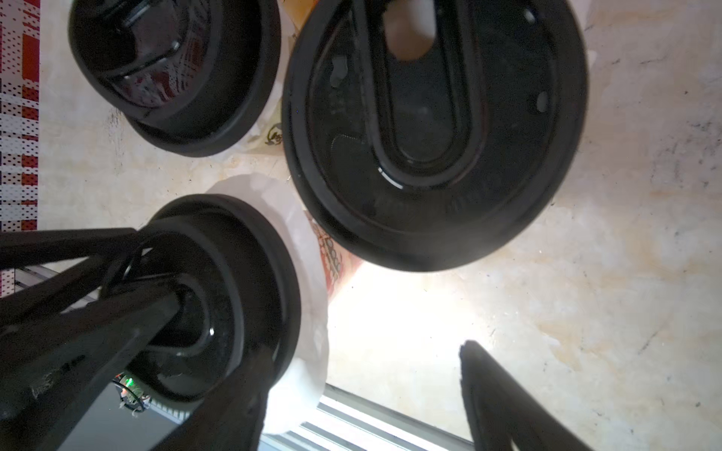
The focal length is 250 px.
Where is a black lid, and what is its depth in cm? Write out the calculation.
Position in the image: (432, 146)
Endpoints: (284, 135), (579, 135)
Span in the image = 579 - 284 = 295 px
Real span ≈ 8.0 cm
Distance = focal length × real span / span in the image = 250 × 8.0 / 295 = 6.8 cm
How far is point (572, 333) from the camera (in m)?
0.225
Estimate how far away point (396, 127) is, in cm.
7.1
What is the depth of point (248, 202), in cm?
10.4
